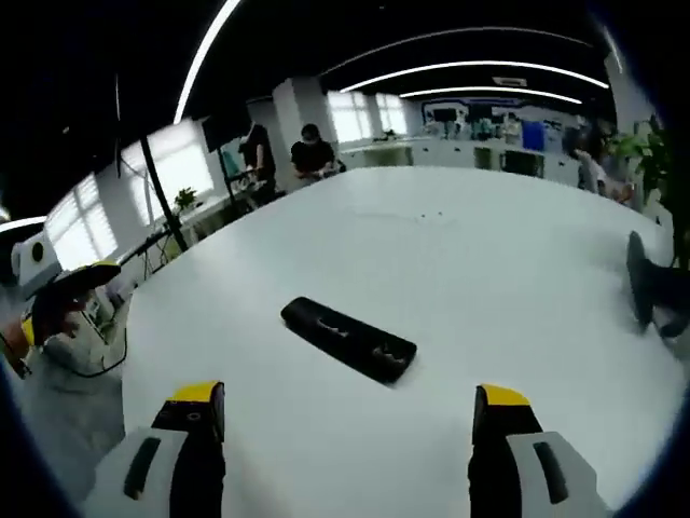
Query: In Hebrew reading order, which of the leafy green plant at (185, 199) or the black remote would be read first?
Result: The black remote.
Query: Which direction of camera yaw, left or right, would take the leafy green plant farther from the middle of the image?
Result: Right.
